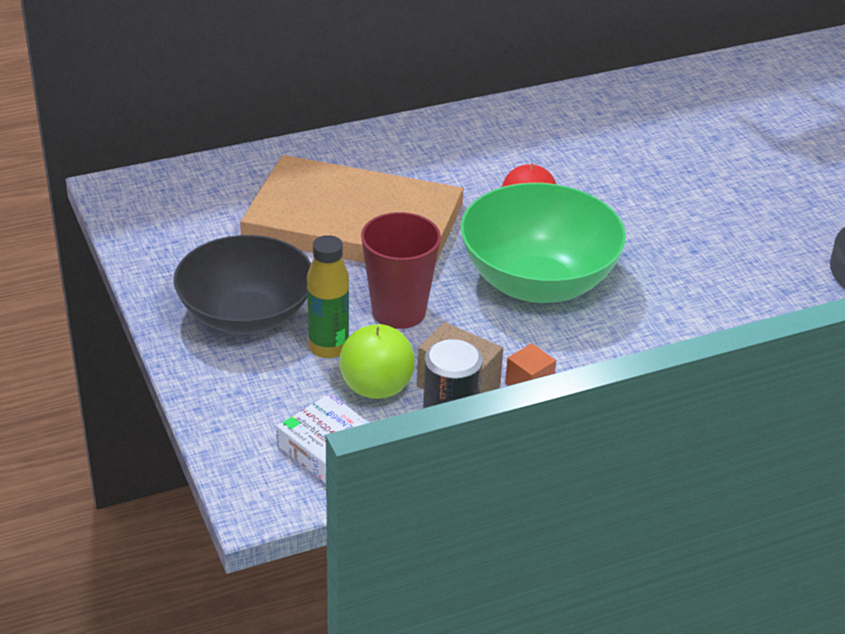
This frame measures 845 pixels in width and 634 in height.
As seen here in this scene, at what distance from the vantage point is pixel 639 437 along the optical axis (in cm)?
103.9

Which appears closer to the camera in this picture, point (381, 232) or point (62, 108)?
point (381, 232)

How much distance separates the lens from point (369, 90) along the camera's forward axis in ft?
6.818

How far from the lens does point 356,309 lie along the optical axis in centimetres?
171.6

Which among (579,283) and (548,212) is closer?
(579,283)

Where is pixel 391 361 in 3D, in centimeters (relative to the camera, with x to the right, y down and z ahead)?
(-3.1, 4.4, 156.3)

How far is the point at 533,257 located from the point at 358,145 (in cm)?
30.6

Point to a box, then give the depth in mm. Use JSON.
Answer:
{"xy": [342, 204], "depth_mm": 1824}

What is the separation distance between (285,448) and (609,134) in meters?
0.693

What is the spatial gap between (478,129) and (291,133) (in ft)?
0.824

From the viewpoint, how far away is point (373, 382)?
5.136 ft

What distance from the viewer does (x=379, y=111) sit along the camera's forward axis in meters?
2.105

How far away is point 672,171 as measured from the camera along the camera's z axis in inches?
76.49

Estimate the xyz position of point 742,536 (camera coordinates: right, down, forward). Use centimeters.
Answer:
(23.4, 16.0, 115.7)

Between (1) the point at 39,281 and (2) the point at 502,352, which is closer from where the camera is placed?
(2) the point at 502,352

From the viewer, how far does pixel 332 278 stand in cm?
159.0

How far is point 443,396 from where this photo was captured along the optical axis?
1456mm

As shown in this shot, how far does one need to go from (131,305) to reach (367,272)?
0.264 m
